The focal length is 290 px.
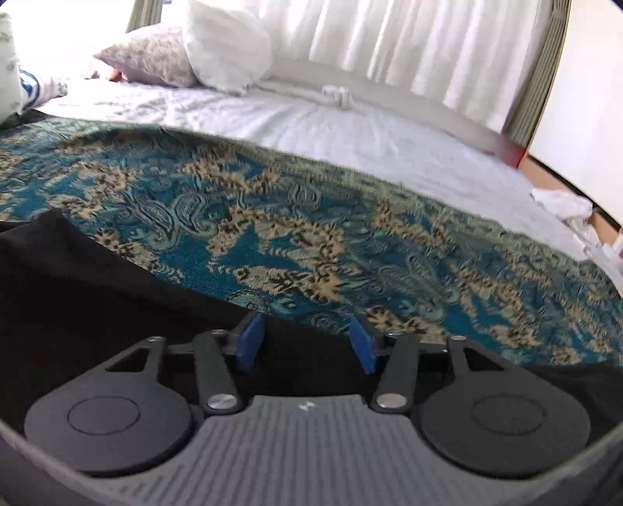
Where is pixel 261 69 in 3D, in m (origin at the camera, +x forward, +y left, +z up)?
(1.008, 0.185, 0.722)

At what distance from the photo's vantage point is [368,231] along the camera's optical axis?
30.7 centimetres

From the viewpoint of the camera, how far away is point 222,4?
1.078 m

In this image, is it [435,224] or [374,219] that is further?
[435,224]

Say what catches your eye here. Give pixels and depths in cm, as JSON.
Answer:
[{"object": "bedspread", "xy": [312, 234], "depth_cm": 27.4}, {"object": "pants", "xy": [97, 296], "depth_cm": 12.8}]

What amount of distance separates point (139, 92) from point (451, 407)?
931mm

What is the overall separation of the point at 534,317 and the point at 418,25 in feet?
4.929

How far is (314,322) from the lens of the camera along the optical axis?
0.190m

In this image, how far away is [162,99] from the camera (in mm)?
587

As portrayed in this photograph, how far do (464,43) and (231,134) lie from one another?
57.40 inches

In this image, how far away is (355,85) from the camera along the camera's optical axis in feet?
4.315

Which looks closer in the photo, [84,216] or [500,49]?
[84,216]

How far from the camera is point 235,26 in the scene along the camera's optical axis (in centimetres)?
75.9

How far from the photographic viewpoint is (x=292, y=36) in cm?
119.7

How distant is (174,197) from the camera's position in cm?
26.4

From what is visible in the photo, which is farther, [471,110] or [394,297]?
[471,110]

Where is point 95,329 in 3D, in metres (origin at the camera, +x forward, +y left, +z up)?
(0.116, 0.108, -0.041)

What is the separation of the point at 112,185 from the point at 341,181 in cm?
28.5
